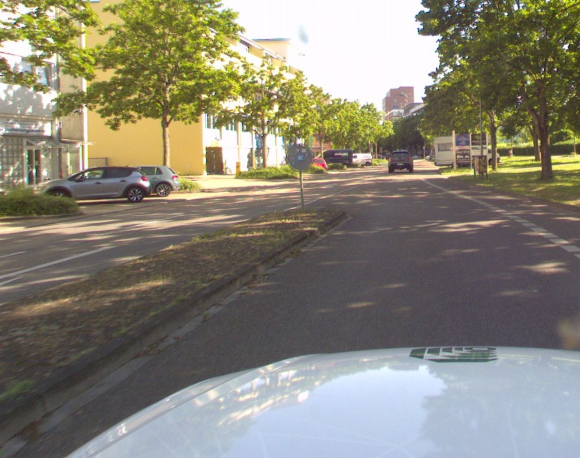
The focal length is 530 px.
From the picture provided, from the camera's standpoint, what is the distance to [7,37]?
673 inches

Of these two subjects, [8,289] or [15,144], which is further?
[15,144]

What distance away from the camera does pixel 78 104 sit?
1086 inches

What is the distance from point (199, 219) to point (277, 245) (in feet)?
24.3

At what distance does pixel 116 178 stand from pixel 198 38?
850 cm

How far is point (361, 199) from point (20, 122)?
20.5 metres

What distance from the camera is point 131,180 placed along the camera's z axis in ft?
78.8

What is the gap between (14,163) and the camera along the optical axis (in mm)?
31052

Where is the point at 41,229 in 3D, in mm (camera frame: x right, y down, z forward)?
(-6141, -150, 16581)

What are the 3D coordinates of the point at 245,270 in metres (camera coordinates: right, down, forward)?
(-0.45, 0.48, 7.08)

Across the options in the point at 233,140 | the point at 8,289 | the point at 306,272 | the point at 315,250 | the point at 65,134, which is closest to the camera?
the point at 306,272

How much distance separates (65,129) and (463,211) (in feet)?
92.8

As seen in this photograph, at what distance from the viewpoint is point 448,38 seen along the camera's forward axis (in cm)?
2206

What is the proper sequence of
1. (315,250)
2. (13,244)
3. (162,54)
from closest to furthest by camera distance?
(315,250), (13,244), (162,54)

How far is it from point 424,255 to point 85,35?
14.8 meters

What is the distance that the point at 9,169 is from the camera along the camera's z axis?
3076 centimetres

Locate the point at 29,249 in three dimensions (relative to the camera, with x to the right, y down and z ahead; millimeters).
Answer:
(-4762, 265, 12365)

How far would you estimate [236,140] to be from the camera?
2238 inches

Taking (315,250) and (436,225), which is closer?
(315,250)

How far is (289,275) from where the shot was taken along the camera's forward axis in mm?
7200

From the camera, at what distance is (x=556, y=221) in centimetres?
1046

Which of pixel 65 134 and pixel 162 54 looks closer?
pixel 162 54

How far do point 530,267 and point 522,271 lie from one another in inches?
15.8
